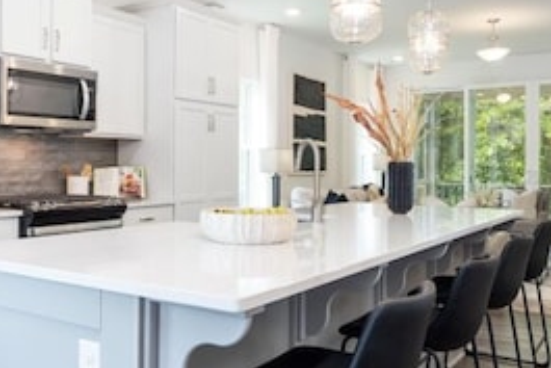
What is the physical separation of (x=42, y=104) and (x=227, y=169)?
194 cm

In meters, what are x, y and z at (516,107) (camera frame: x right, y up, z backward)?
(3.34, 1.08, -9.46)

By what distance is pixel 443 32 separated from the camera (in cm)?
498

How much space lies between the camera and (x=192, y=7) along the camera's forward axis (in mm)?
5169

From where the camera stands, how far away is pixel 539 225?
356cm

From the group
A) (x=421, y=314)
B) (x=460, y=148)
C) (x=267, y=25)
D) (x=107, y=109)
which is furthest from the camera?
(x=460, y=148)

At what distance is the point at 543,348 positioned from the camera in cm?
430

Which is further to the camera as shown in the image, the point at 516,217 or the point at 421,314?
the point at 516,217

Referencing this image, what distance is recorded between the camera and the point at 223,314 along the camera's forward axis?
4.59ft

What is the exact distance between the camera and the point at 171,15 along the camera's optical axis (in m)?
4.95

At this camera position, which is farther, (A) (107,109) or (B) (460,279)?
(A) (107,109)

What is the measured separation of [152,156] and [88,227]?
3.67 feet

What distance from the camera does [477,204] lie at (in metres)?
7.28

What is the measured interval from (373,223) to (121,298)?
1738 mm

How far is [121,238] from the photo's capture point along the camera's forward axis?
220 centimetres

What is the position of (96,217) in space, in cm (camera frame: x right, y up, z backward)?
(-113, -21, -403)

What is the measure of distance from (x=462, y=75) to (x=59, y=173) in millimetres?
6816

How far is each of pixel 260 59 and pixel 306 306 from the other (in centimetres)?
521

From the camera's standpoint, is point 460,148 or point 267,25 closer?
point 267,25

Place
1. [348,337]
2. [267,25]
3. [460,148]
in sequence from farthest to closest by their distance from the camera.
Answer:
[460,148] → [267,25] → [348,337]

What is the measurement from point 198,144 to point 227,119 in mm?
502

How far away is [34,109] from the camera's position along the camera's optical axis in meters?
3.91

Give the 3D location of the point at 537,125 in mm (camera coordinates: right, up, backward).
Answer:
(3551, 799, -9279)
